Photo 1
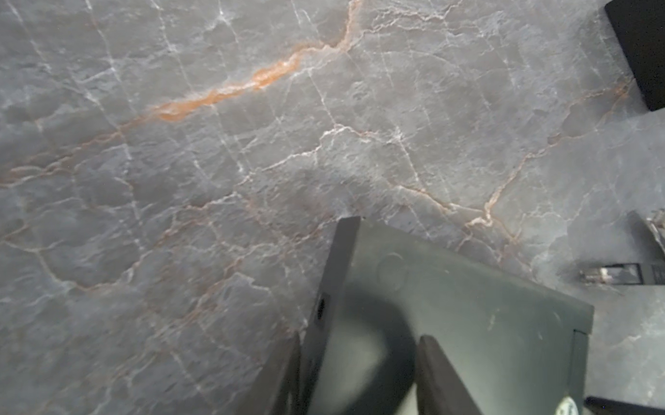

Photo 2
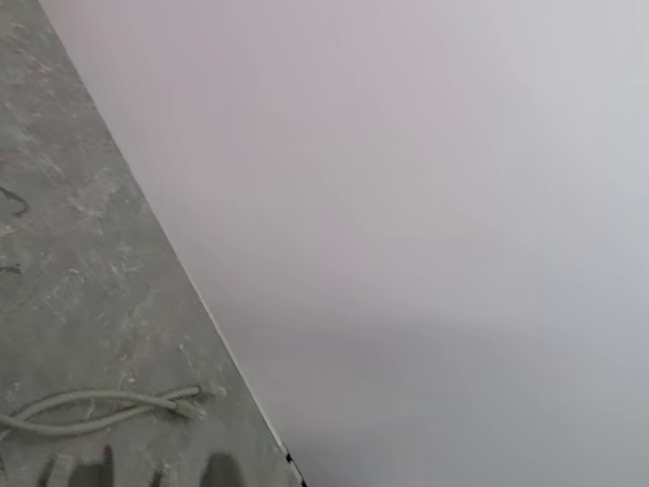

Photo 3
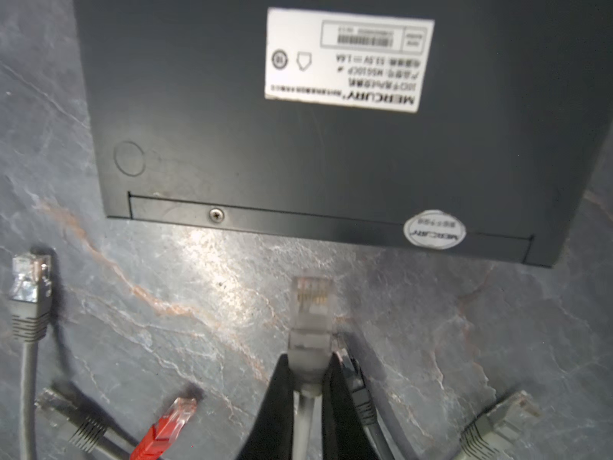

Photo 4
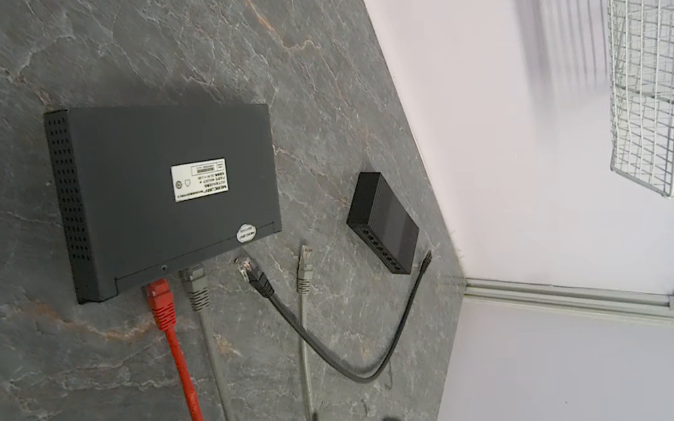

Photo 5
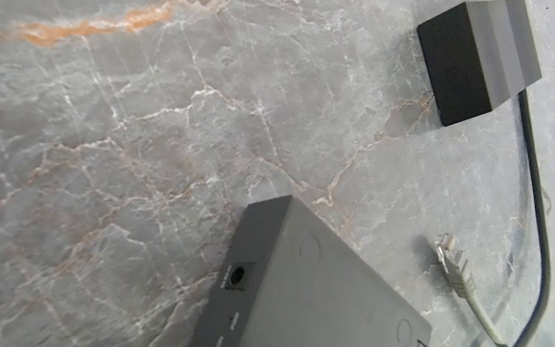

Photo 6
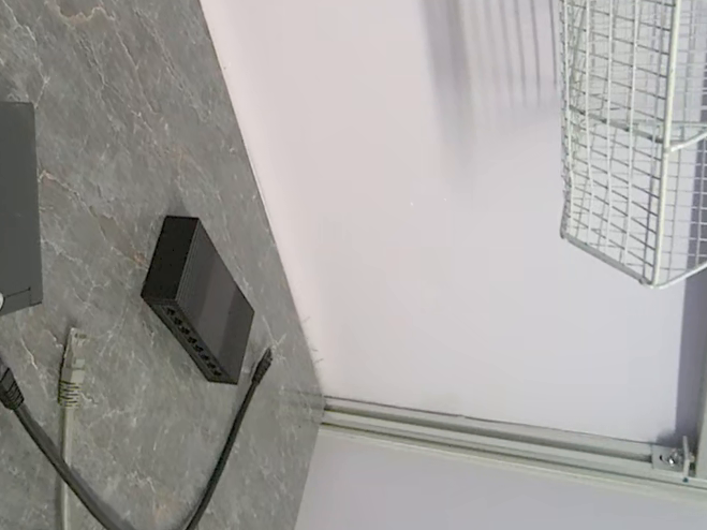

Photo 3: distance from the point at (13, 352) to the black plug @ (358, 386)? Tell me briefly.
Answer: roughly 19.9 centimetres
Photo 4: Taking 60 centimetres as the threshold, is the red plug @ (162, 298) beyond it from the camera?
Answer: no
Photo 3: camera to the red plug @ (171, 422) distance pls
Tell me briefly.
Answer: 14.3 centimetres from the camera.
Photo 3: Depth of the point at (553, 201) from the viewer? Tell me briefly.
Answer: 8.1 centimetres.
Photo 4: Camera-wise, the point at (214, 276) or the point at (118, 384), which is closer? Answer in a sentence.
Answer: The point at (118, 384) is closer to the camera.
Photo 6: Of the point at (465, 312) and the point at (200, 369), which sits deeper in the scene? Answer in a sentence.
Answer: I think the point at (465, 312).
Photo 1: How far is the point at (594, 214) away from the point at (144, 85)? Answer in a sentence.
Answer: I'd say 20.7 centimetres.
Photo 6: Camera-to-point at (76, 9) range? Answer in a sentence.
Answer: I'd say 41.3 centimetres.
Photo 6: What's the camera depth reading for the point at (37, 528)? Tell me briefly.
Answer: Maybe 40.1 centimetres.
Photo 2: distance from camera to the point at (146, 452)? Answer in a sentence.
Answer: The camera is 54.5 centimetres from the point at (146, 452).
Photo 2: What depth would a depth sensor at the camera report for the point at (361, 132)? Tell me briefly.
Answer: Maybe 76.2 centimetres.
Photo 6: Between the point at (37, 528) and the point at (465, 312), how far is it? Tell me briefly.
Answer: 54.4 centimetres or so.
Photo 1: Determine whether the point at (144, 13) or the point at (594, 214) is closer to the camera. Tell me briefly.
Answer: The point at (144, 13), I think.
